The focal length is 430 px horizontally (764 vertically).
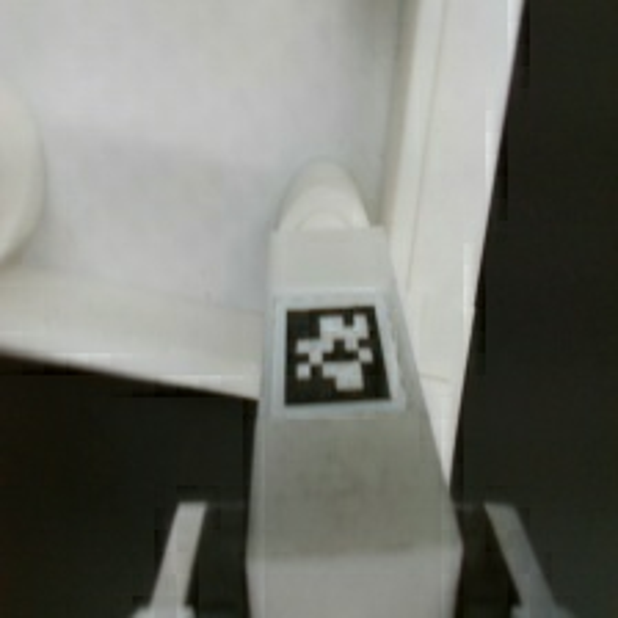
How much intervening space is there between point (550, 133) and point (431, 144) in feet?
0.177

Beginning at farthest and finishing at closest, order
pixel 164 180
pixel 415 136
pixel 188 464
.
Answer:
pixel 188 464 > pixel 164 180 > pixel 415 136

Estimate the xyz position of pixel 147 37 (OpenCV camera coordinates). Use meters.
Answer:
(-0.058, -0.052, 0.153)

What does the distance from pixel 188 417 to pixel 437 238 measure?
0.349ft

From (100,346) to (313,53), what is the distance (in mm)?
98

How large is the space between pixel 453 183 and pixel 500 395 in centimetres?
6.7

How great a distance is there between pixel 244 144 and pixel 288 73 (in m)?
0.022

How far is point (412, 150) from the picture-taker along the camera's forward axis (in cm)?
14.1

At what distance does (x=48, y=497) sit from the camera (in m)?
0.187

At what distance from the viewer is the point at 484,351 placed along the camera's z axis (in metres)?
0.178

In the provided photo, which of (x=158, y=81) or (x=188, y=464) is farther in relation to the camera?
(x=188, y=464)

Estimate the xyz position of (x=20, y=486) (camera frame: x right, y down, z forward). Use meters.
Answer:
(-0.124, 0.044, 0.185)

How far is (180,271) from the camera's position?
0.170 m

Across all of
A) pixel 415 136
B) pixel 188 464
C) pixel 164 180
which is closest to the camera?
pixel 415 136

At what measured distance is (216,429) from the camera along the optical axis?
18.1cm

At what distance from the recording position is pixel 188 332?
16.5 centimetres

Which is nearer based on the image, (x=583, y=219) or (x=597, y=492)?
(x=583, y=219)

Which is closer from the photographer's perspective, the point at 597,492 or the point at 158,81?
the point at 158,81

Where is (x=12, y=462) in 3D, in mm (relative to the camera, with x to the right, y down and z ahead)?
(-126, 37, 182)

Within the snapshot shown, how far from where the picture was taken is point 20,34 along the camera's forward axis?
0.151m

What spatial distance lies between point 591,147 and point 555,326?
4.1 cm

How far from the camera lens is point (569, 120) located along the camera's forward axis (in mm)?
161

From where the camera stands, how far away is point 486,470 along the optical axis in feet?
0.620
